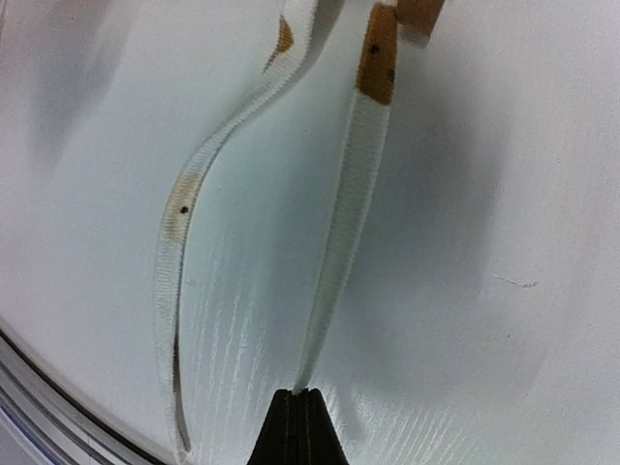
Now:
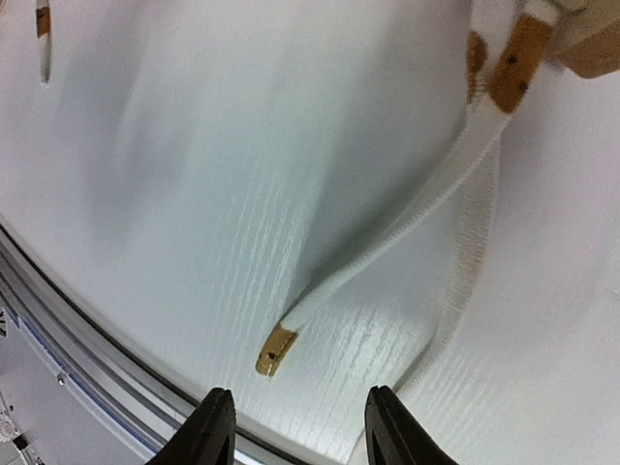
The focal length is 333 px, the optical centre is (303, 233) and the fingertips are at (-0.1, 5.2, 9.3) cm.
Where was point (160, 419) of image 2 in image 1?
[82, 450]
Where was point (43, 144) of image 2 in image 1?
out of view
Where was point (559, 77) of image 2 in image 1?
[420, 52]
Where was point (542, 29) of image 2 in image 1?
[390, 10]
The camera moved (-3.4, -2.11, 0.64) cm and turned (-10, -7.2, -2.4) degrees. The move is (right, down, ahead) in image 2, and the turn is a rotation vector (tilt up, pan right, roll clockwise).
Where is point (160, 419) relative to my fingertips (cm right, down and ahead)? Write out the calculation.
Same point in image 1: (82, 450)
Lens distortion: too large to triangulate
Depth by eye ≈ 17.5 cm
Right of the camera ≈ -9.1 cm
Down from the camera ≈ 11.8 cm
From the fingertips = (right, down, depth) - fingertips = (-9.1, 11.8, 17.5) - (-0.1, 5.2, 9.3) = (-9.0, 6.6, 8.2) cm
Between the fingers? no
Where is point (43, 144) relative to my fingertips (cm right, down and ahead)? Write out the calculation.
Same point in image 1: out of view, so can't triangulate
Depth by eye ≈ 19.1 cm
Right of the camera ≈ -19.5 cm
Down from the camera ≈ -6.6 cm
From the fingertips = (right, down, depth) - fingertips = (-19.5, -6.6, 19.1) - (-0.1, 5.2, 9.3) = (-19.4, -11.8, 9.8) cm
Between the fingers? no
